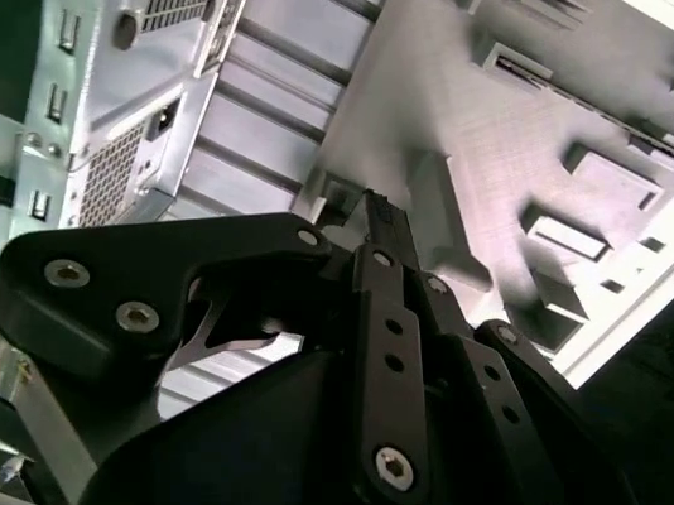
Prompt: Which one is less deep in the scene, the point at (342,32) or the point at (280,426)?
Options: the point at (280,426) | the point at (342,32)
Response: the point at (280,426)

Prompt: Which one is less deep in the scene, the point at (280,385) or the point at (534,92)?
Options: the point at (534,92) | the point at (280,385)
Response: the point at (280,385)

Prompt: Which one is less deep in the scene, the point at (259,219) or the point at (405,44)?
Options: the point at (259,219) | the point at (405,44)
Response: the point at (259,219)

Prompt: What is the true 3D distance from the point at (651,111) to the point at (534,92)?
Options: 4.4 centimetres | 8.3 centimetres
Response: 8.3 centimetres

